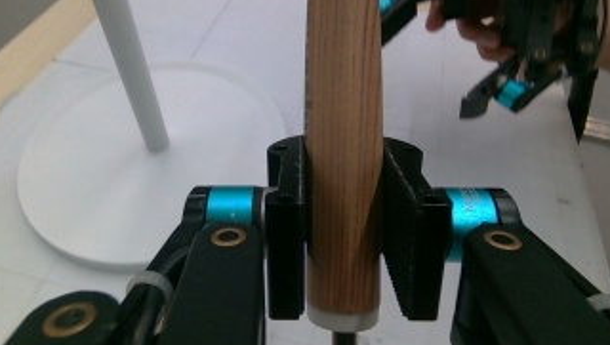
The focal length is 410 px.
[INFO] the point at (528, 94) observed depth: 0.244 meters
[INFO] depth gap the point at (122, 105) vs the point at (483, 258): 0.287 meters
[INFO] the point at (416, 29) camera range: 0.462 meters
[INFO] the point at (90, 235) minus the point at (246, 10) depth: -0.187 meters
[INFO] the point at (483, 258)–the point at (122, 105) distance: 0.351 meters
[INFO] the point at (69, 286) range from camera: 0.270 meters
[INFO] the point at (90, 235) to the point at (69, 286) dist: 0.034 meters
